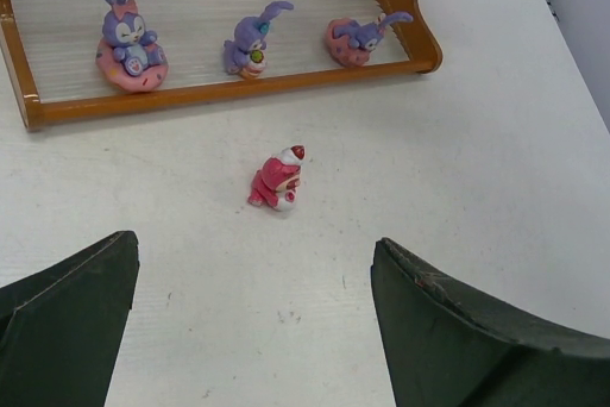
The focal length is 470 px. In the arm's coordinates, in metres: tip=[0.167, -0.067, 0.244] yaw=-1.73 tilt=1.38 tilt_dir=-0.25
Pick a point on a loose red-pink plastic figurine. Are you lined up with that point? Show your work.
Loose red-pink plastic figurine: at (278, 180)
Spot straight below the gripper: (130, 347)
Error right in the image ≈ 0.097 m
Error up in the image ≈ 0.139 m
Image right, in the arm's axes = (cos(yaw), sin(yaw)) = (cos(-1.73), sin(-1.73)) = (-0.159, -0.987)
Image up, in the arm's axes = (-sin(yaw), cos(yaw)) = (0.987, -0.159)
Move = error right × image right + error up × image up = 0.097 × (-0.159, -0.987) + 0.139 × (0.987, -0.159) = (0.122, -0.118) m
Target = tip + move = (0.167, -0.067) + (0.122, -0.118) = (0.289, -0.185) m
Distance to move = √(0.122² + (-0.118)²) = 0.170 m
Lined up (within 0.02 m)? 0.170 ≥ 0.02, so no
